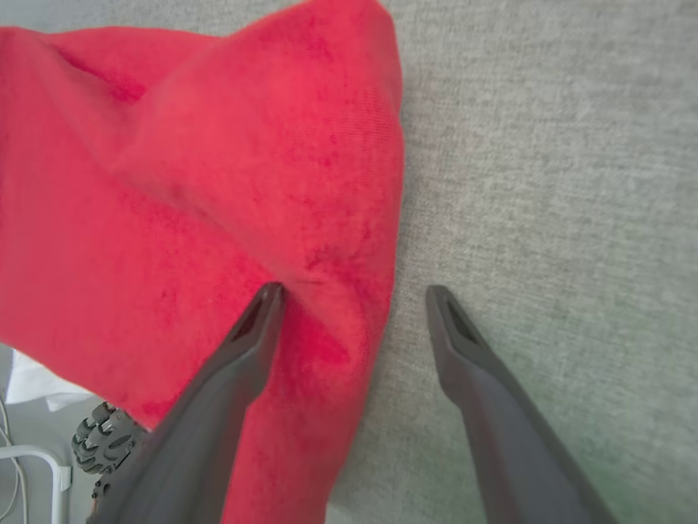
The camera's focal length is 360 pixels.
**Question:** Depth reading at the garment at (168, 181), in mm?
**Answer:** 101mm.

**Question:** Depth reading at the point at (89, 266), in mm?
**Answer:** 138mm.

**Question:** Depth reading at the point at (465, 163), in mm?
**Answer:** 97mm.

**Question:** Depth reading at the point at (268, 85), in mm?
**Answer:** 87mm.

